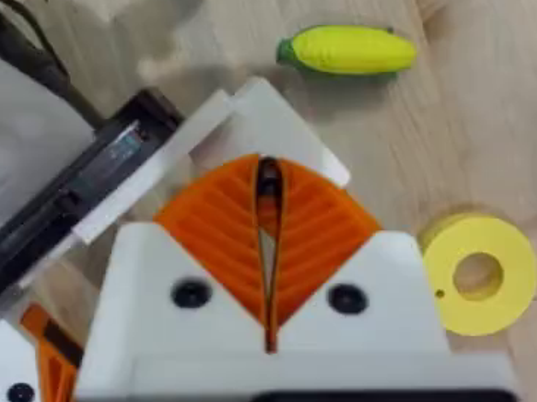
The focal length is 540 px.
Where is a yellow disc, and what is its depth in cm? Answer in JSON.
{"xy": [479, 311], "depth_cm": 38.5}
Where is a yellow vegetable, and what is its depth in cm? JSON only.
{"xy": [352, 50], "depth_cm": 34.1}
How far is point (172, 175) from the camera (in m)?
0.377
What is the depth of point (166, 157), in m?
0.184
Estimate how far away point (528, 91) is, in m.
0.381
